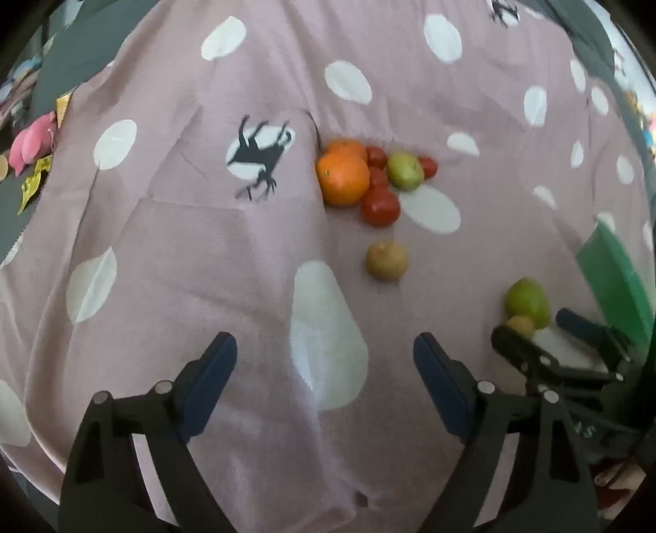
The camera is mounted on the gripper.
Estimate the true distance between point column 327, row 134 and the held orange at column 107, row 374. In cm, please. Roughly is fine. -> Can't see any held orange.
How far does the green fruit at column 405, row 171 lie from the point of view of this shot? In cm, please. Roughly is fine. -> 22 centimeters.
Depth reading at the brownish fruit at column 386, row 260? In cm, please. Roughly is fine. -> 16 centimeters.
